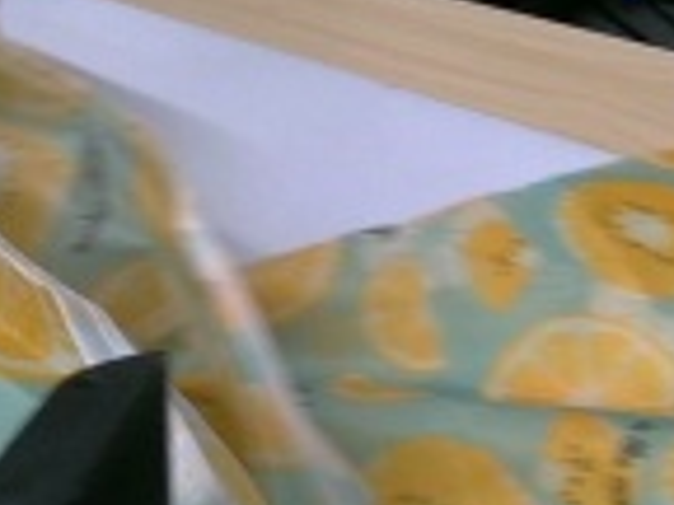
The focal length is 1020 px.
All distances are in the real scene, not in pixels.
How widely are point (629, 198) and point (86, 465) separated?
23.0 centimetres

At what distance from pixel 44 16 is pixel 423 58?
173 millimetres

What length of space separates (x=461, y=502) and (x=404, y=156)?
160 mm

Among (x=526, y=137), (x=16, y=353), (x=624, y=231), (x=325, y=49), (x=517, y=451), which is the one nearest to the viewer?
(x=16, y=353)

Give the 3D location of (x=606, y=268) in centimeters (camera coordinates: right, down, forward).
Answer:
(6.9, 0.4, 26.2)

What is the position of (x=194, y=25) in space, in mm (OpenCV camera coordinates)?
(-66, -104, 481)

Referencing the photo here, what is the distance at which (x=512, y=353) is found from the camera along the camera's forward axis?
9.95 inches

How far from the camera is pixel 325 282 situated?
0.268 metres

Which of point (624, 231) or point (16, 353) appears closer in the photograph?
point (16, 353)

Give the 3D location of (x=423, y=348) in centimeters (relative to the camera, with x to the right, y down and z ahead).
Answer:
(2.2, 2.4, 25.5)

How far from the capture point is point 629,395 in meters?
0.242

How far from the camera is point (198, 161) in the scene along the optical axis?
368mm

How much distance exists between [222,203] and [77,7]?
0.173 meters

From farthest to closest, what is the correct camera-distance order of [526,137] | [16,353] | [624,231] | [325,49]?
[325,49] → [526,137] → [624,231] → [16,353]

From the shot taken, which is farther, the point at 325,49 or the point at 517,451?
the point at 325,49

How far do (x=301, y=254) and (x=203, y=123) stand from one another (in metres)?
0.128

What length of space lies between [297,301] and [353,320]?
16mm

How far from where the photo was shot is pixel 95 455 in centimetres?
7.3

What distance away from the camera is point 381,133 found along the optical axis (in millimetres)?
365

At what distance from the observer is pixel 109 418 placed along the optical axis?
79 millimetres

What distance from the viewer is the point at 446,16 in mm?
460

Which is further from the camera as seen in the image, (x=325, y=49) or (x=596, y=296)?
(x=325, y=49)

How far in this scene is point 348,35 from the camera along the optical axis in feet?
1.504
